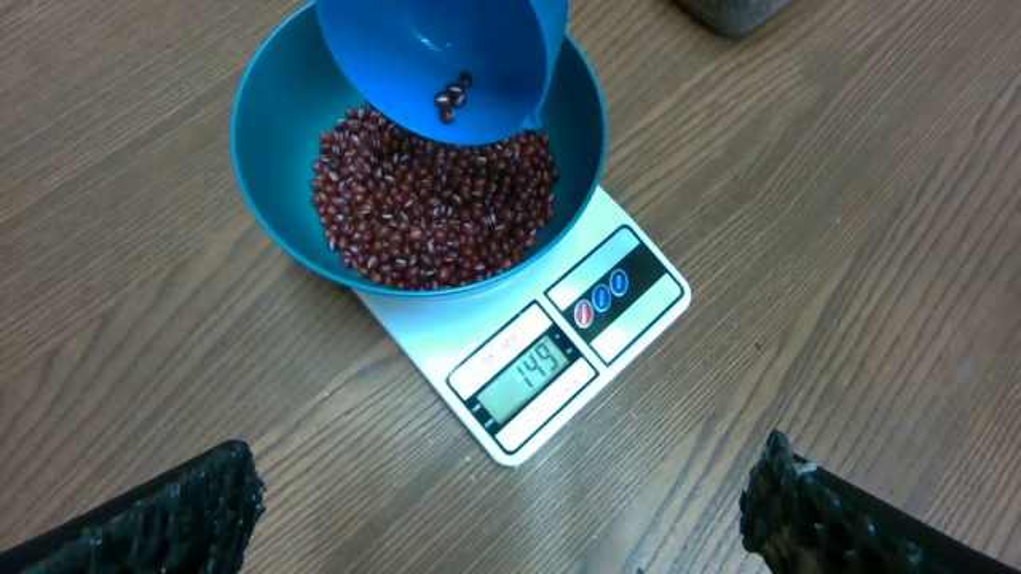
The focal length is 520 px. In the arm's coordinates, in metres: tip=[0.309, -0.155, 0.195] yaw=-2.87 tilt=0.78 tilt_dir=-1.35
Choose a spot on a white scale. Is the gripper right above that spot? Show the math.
White scale: at (519, 345)
Spot straight below the gripper: (491, 464)
Offset right in the picture ≈ 0.013 m
Offset up in the picture ≈ 0.063 m
Picture right, in the arm's axes = (cos(yaw), sin(yaw)) = (cos(-2.87), sin(-2.87)) = (-0.963, -0.268)
Picture up, in the arm's axes = (-sin(yaw), cos(yaw)) = (0.268, -0.963)
Move = offset right × picture right + offset up × picture up = 0.013 × (-0.963, -0.268) + 0.063 × (0.268, -0.963) = (0.004, -0.064) m
New position = tip + move = (0.309, -0.155) + (0.004, -0.064) = (0.313, -0.219) m
Distance to move = √(0.004² + (-0.064)²) = 0.064 m
Lined up (within 0.02 m)? 0.064 ≥ 0.02, so no
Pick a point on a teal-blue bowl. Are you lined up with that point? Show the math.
Teal-blue bowl: at (295, 93)
Spot straight below the gripper: (491, 464)
Offset right in the picture ≈ -0.105 m
Offset up in the picture ≈ 0.177 m
Picture right, in the arm's axes = (cos(yaw), sin(yaw)) = (cos(-2.87), sin(-2.87)) = (-0.963, -0.268)
Picture up, in the arm's axes = (-sin(yaw), cos(yaw)) = (0.268, -0.963)
Move = offset right × picture right + offset up × picture up = -0.105 × (-0.963, -0.268) + 0.177 × (0.268, -0.963) = (0.149, -0.142) m
New position = tip + move = (0.309, -0.155) + (0.149, -0.142) = (0.458, -0.297) m
Distance to move = √(0.149² + (-0.142)²) = 0.206 m
Lined up (within 0.02 m)? 0.206 ≥ 0.02, so no
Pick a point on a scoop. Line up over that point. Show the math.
Scoop: at (406, 45)
Spot straight below the gripper: (491, 464)
Offset right in the picture ≈ -0.040 m
Offset up in the picture ≈ 0.159 m
Picture right, in the arm's axes = (cos(yaw), sin(yaw)) = (cos(-2.87), sin(-2.87)) = (-0.963, -0.268)
Picture up, in the arm's axes = (-sin(yaw), cos(yaw)) = (0.268, -0.963)
Move = offset right × picture right + offset up × picture up = -0.040 × (-0.963, -0.268) + 0.159 × (0.268, -0.963) = (0.081, -0.142) m
New position = tip + move = (0.309, -0.155) + (0.081, -0.142) = (0.390, -0.297) m
Distance to move = √(0.081² + (-0.142)²) = 0.163 m
Already lined up (within 0.02 m)? 0.163 ≥ 0.02, so no
